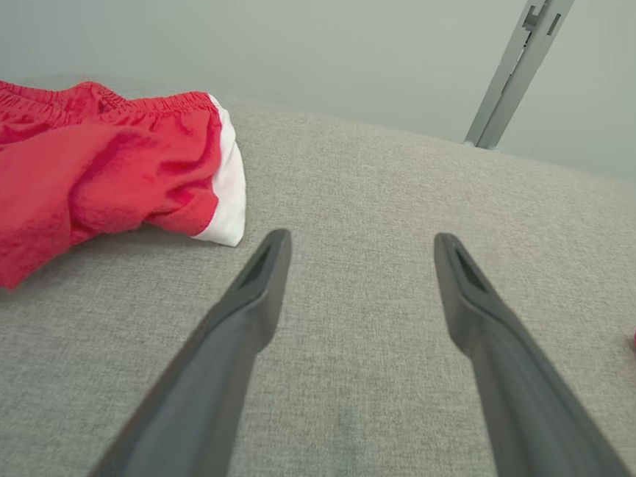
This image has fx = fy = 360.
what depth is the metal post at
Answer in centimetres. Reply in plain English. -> That's 57.7 cm.
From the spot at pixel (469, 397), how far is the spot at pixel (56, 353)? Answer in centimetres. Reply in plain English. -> Approximately 18.6 cm.
